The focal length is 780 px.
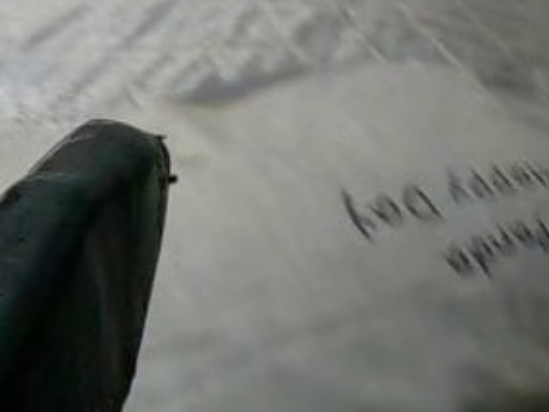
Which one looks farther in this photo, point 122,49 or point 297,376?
point 122,49

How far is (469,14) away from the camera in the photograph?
0.936 meters

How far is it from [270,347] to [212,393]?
0.108 ft

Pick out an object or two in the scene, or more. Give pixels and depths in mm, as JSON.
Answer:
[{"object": "pillow", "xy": [378, 283], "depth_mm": 395}]

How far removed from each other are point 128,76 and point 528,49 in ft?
1.568

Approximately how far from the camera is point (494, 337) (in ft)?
1.339

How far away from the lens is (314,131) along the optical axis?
18.55 inches

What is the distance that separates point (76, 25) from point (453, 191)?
18.18 inches

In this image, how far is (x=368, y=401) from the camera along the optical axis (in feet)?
1.191

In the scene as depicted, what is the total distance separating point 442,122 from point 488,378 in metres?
0.174

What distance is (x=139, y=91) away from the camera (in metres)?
0.716

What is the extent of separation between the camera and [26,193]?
76 mm

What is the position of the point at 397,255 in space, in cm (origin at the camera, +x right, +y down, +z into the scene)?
(6.4, 2.5, 40.7)

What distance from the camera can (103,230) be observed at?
0.255 feet

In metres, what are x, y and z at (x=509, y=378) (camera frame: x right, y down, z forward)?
(0.120, 0.087, 0.406)

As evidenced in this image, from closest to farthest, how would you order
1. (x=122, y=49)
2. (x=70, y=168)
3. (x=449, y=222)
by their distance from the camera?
(x=70, y=168), (x=449, y=222), (x=122, y=49)

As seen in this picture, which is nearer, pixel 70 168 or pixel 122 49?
pixel 70 168

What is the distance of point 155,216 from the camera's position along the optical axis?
101 millimetres
